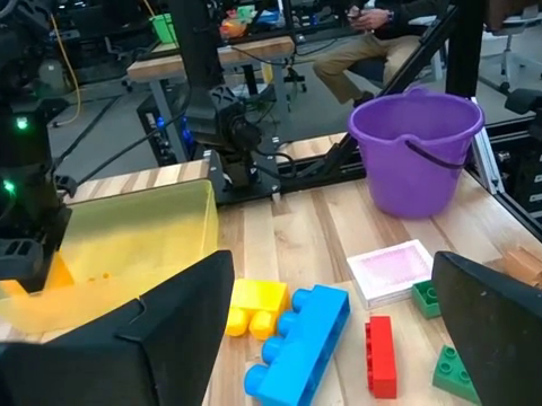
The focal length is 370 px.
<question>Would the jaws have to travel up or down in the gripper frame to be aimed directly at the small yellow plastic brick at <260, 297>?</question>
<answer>down</answer>
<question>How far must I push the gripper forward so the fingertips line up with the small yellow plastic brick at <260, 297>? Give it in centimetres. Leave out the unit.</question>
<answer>24.0</answer>
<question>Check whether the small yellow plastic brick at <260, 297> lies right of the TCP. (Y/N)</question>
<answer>N</answer>
